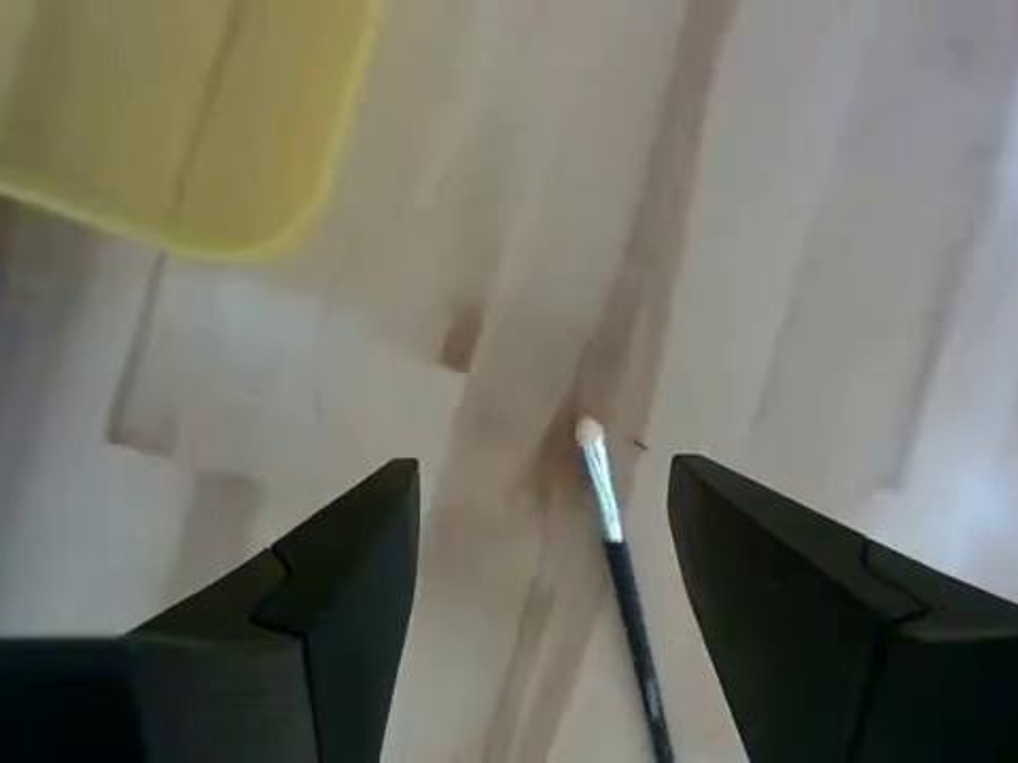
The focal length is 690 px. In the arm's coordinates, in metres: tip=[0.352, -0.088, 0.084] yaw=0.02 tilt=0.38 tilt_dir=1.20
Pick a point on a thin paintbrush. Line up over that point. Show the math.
Thin paintbrush: pixel (616, 545)
Going straight down, the gripper lands at: (485, 437)
Gap right in the image ≈ 0.039 m
Gap up in the image ≈ -0.033 m
Image right, in the arm's axes = (cos(yaw), sin(yaw)) = (cos(0.02), sin(0.02)) = (1.000, 0.020)
Image up, in the arm's axes = (-sin(yaw), cos(yaw)) = (-0.020, 1.000)
Move = gap right × image right + gap up × image up = 0.039 × (1.000, 0.020) + (-0.033) × (-0.020, 1.000) = (0.040, -0.032) m
New position = tip + move = (0.352, -0.088) + (0.040, -0.032) = (0.392, -0.120) m
Distance to move = √(0.040² + (-0.032)²) = 0.051 m
Already lined up (within 0.02 m)? 0.051 ≥ 0.02, so no
